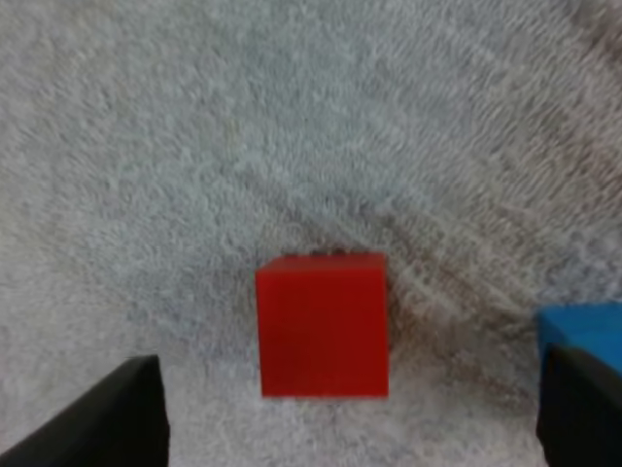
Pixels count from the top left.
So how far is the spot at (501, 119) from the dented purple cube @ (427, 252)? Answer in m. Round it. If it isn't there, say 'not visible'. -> not visible
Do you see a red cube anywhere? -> yes
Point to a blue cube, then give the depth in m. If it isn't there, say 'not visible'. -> (582, 336), 0.18 m
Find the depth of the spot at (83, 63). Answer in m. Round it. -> 0.21 m
